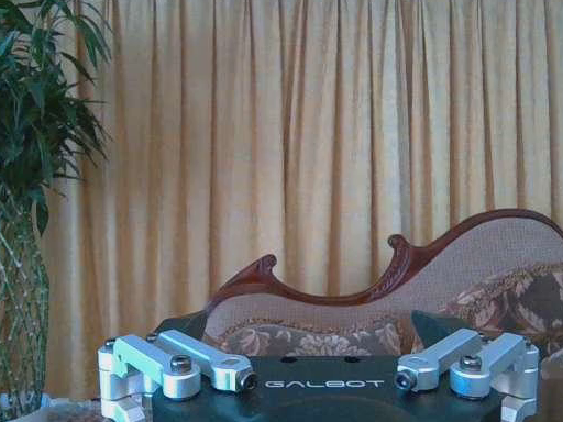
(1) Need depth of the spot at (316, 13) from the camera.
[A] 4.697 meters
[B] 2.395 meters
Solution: B
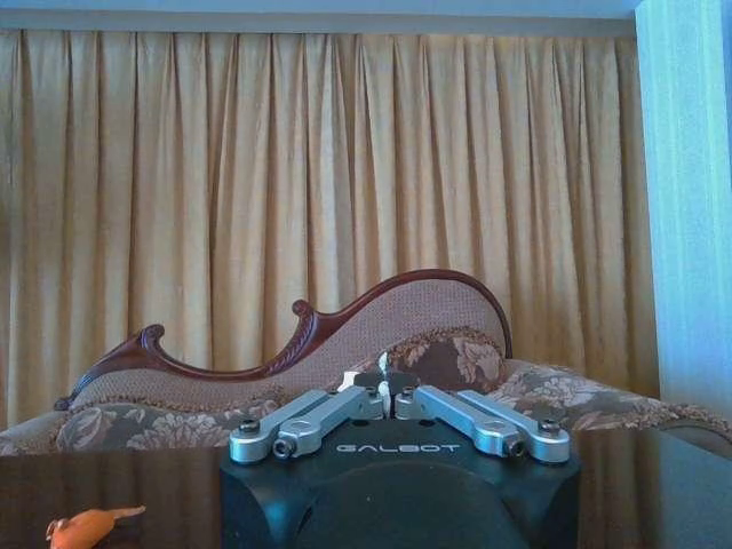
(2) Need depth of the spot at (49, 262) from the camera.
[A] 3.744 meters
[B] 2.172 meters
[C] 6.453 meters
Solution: B
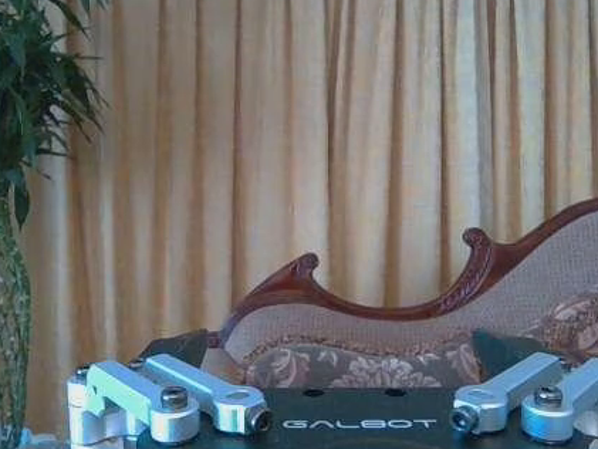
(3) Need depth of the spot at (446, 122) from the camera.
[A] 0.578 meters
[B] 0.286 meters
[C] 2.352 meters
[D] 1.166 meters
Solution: C
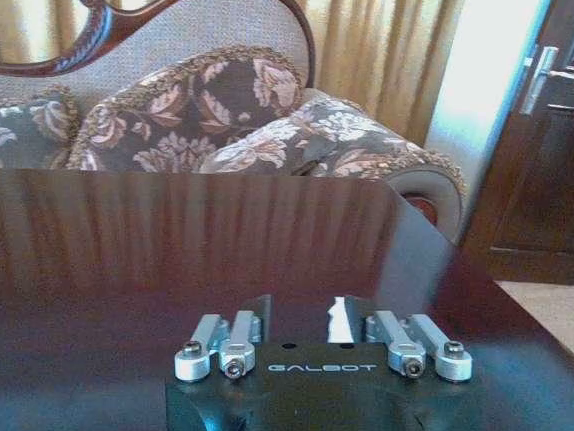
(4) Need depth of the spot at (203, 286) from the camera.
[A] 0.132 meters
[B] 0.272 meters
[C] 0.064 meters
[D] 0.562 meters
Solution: B
